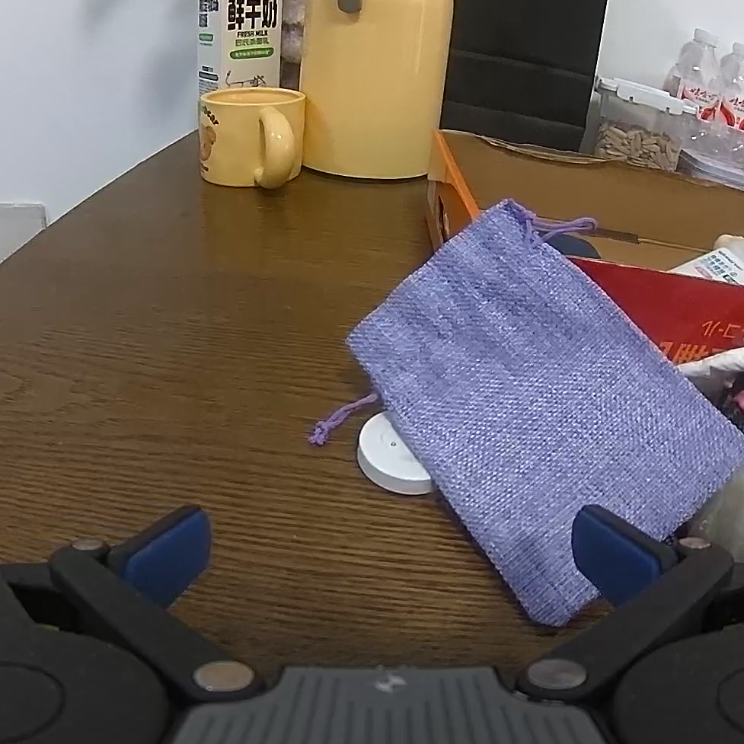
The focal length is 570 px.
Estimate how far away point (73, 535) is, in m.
0.18
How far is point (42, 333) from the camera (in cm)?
27.3
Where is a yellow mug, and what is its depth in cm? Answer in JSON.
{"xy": [250, 131], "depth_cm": 43.6}
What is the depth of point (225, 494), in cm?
20.5
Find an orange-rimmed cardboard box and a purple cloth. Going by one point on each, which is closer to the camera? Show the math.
Orange-rimmed cardboard box: pixel (656, 220), depth ≈ 45.6 cm
Purple cloth: pixel (538, 406), depth ≈ 20.9 cm
Depths: 20.9 < 45.6
Closer: purple cloth
